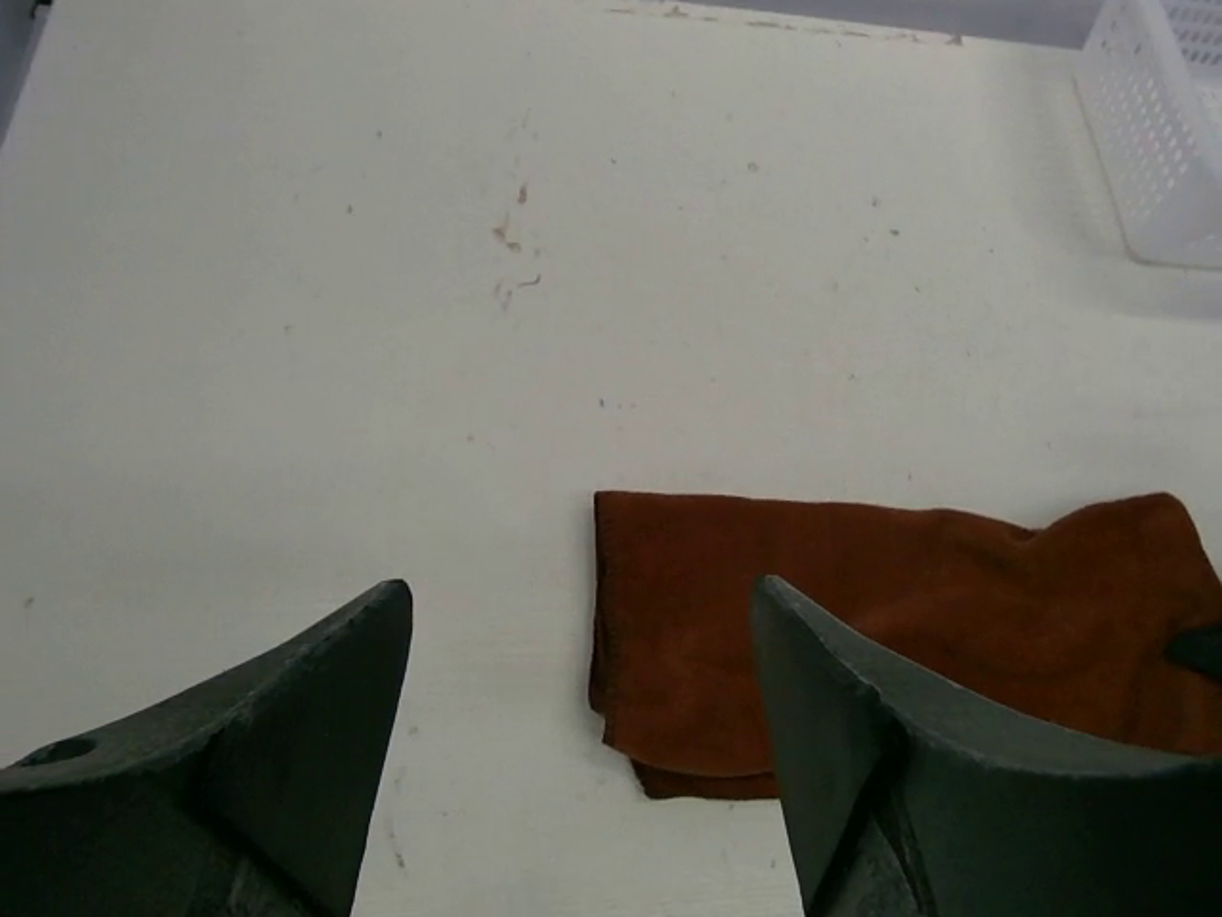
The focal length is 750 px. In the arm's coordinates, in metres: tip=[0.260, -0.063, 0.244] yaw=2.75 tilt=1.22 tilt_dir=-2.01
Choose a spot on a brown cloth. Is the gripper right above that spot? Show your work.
Brown cloth: pixel (1054, 619)
Spot straight below the gripper: (542, 689)
Error right in the picture ≈ 0.275 m
Error up in the picture ≈ 0.036 m
Picture right, in the arm's axes = (cos(yaw), sin(yaw)) = (cos(2.75), sin(2.75)) = (-0.924, 0.382)
Picture up, in the arm's axes = (-sin(yaw), cos(yaw)) = (-0.382, -0.924)
Move = error right × picture right + error up × picture up = 0.275 × (-0.924, 0.382) + 0.036 × (-0.382, -0.924) = (-0.268, 0.072) m
Target = tip + move = (0.260, -0.063) + (-0.268, 0.072) = (-0.008, 0.009) m
Distance to move = √((-0.268)² + 0.072²) = 0.278 m
Lined up (within 0.02 m)? 0.278 ≥ 0.02, so no
